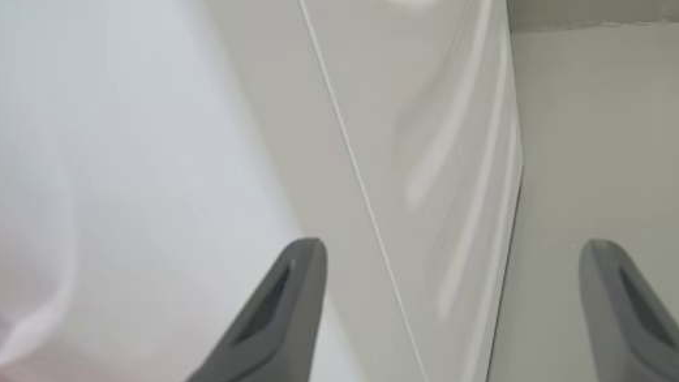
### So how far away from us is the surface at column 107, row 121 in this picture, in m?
0.202 metres

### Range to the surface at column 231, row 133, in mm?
189 millimetres

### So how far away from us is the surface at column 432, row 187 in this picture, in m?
0.355 metres

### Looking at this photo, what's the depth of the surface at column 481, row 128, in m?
0.477 metres

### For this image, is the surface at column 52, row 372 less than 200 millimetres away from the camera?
No

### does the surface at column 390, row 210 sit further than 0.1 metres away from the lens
Yes

